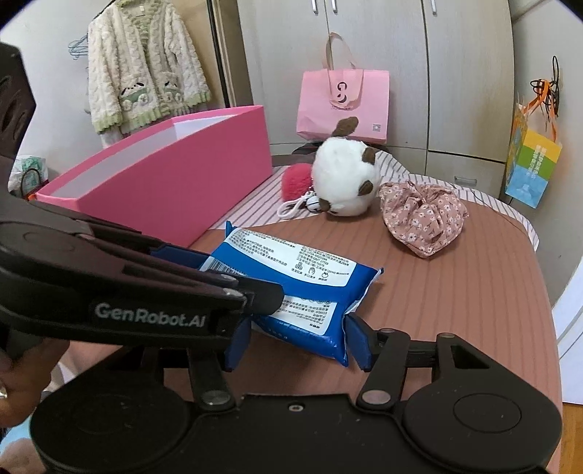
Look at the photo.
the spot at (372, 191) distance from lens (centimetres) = 25.4
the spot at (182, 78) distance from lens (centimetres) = 95.6
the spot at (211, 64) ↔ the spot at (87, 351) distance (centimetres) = 130.3
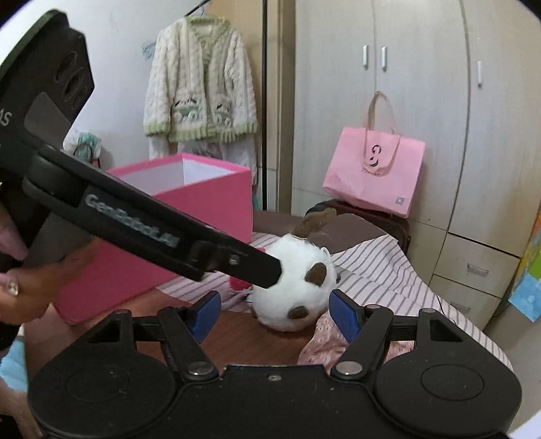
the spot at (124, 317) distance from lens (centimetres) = 7.4
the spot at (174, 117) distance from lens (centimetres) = 94.9
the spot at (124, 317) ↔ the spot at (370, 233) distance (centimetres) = 44.4
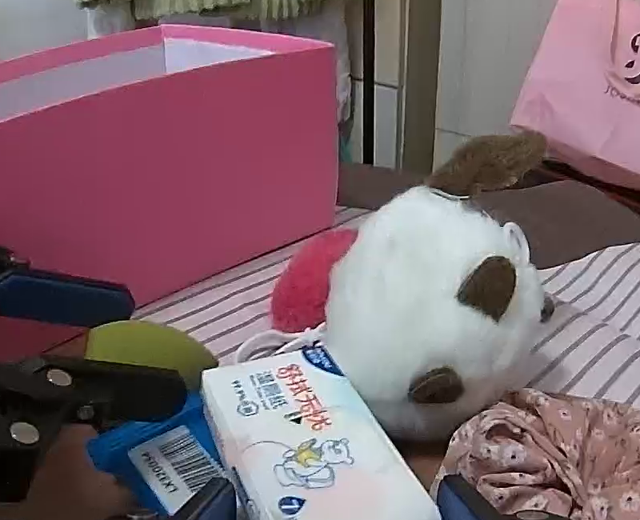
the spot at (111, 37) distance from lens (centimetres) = 41.2
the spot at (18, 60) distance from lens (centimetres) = 37.0
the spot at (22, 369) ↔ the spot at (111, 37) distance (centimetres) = 34.8
